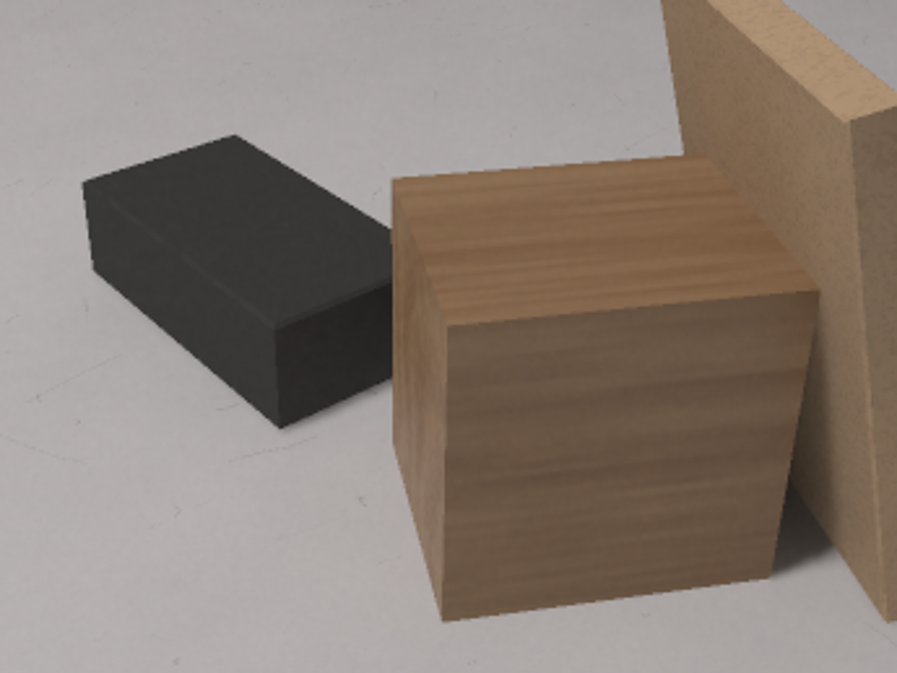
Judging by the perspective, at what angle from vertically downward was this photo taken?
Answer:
57°
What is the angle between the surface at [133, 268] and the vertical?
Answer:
0°
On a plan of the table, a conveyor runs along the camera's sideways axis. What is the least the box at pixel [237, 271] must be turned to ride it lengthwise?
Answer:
50°
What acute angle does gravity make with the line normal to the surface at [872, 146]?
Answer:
90°
